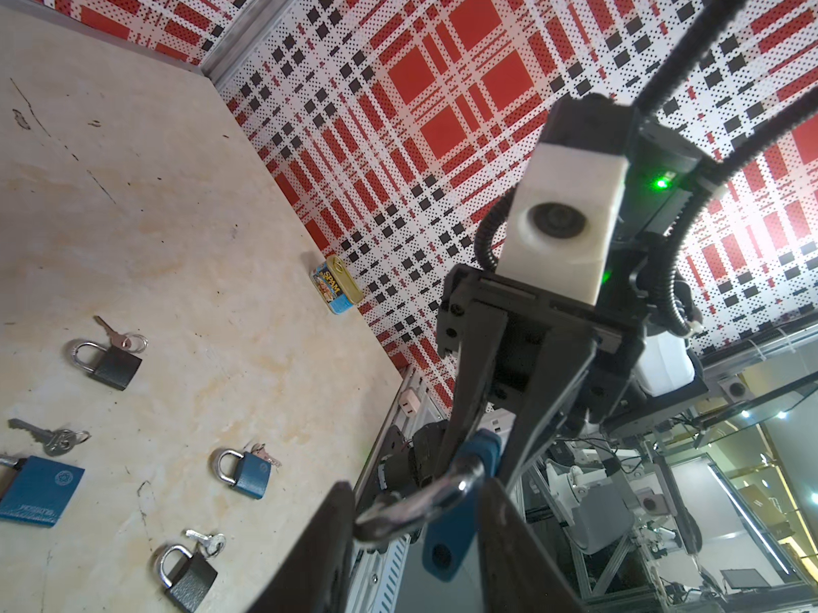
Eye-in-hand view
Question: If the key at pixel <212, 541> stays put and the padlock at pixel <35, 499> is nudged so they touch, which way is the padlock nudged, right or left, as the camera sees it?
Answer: right

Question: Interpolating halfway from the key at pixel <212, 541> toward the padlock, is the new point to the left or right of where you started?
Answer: left

